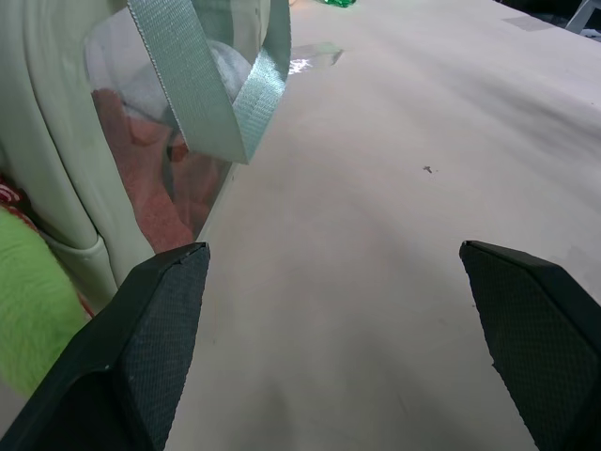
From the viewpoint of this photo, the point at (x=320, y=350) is 169 mm away.
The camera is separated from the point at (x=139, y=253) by 130 mm.
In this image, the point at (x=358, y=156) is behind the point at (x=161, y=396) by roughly 212 mm.
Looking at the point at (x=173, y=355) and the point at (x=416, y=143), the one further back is the point at (x=416, y=143).
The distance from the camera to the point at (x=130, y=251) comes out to 126 mm.
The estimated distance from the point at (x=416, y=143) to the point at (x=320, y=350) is 205 mm.
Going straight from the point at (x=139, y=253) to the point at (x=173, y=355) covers 67 mm.
